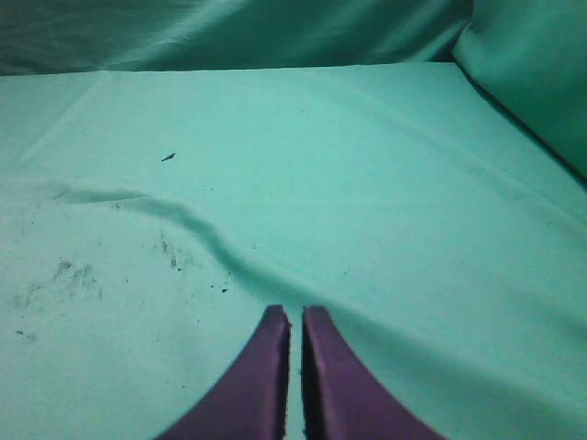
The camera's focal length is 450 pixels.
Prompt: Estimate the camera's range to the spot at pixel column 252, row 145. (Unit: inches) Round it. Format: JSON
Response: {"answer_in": 19}

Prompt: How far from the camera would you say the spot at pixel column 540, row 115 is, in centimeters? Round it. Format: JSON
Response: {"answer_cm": 44}

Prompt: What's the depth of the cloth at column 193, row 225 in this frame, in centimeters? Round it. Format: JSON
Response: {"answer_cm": 37}

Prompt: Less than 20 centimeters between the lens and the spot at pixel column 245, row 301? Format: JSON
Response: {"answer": false}

